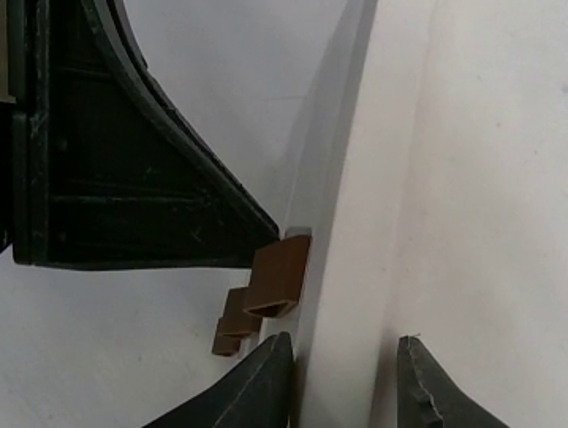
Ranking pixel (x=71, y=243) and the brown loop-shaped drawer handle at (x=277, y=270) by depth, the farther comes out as pixel (x=71, y=243).
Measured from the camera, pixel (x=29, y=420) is 34.3cm away.
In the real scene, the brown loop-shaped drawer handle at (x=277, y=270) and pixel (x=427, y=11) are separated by 7.9cm, point to point.
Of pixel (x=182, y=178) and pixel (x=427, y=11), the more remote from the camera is pixel (x=182, y=178).
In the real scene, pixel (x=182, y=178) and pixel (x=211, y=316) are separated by 17.5cm, point to point.
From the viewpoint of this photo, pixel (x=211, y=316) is 37.3cm away.
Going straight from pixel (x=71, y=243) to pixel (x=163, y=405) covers 17.7cm.
